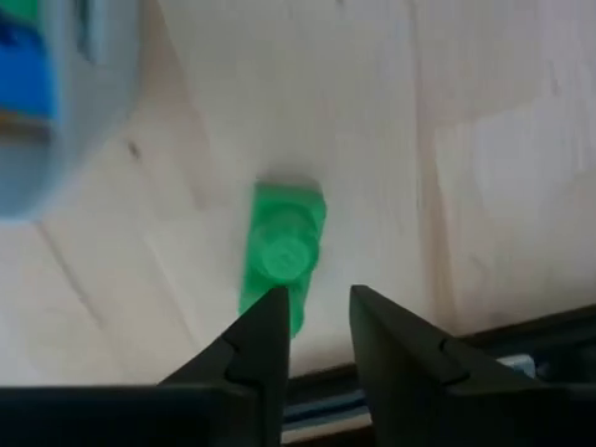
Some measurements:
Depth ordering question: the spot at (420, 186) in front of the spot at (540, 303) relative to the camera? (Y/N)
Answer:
Y
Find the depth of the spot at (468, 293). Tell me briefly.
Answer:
That's 221 millimeters.
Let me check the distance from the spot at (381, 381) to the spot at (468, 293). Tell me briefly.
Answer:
It comes to 158 millimeters.
